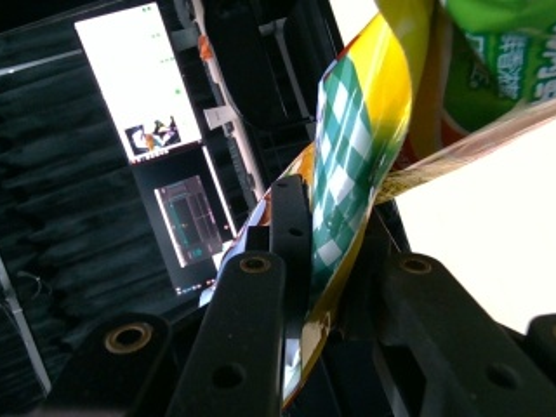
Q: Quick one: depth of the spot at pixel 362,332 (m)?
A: About 0.084 m.
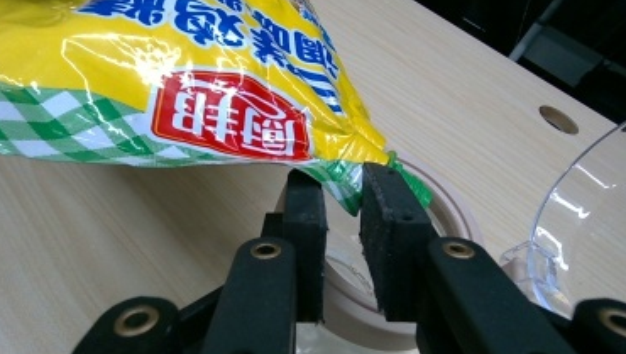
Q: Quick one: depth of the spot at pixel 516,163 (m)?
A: About 0.349 m.
